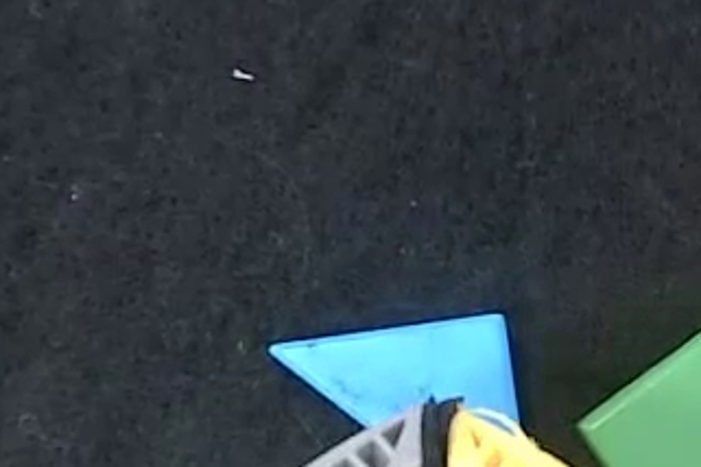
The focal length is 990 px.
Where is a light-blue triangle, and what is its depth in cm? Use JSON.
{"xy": [411, 369], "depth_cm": 14.1}
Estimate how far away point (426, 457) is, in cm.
12.0
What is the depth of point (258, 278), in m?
0.149
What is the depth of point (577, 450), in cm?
14.7
